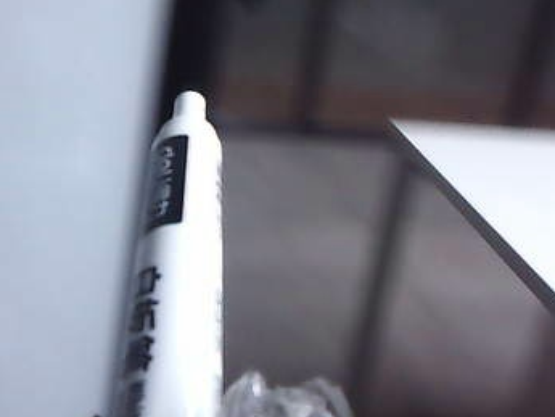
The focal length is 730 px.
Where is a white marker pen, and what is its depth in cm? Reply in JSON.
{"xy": [169, 367], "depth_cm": 9.9}
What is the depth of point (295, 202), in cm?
281.4
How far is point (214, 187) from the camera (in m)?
0.138
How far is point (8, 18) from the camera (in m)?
0.413
